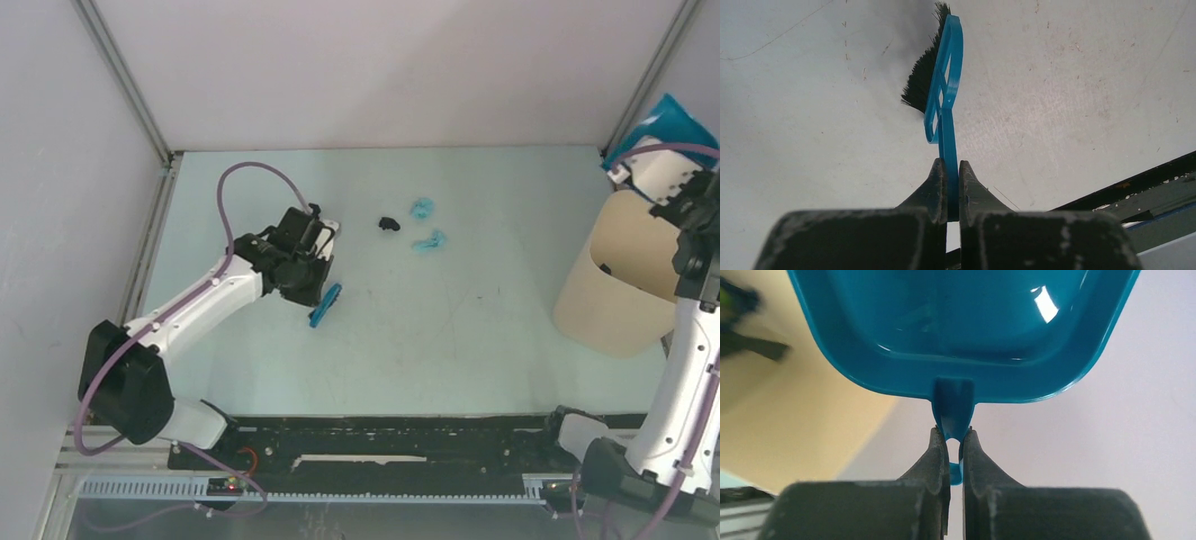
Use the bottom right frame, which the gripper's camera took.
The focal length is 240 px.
Q: Where along the depth axis is the point at x=1138, y=487, counting from the camera?
A) 7.9 in
B) 5.6 in
C) 16.2 in
D) 11.4 in
A: D
Q: I'd like the distance from the camera to the point at x=925, y=479.
A) 1.5 in
B) 0.7 in
C) 3.0 in
A: C
Q: How distant is the point at x=1106, y=464 from the point at x=925, y=479?
A) 11.6 in
B) 5.7 in
C) 23.9 in
A: A
Q: Does the camera see the point at x=983, y=481 at a greater distance than the point at x=1143, y=431?
A) Yes
B) No
A: B
Q: At what distance from the camera does the point at x=1132, y=428 appear?
A) 20.9 in
B) 11.2 in
A: B
Q: Guess how far the point at x=1106, y=464 is from the lens.
A) 11.7 in
B) 6.6 in
A: A
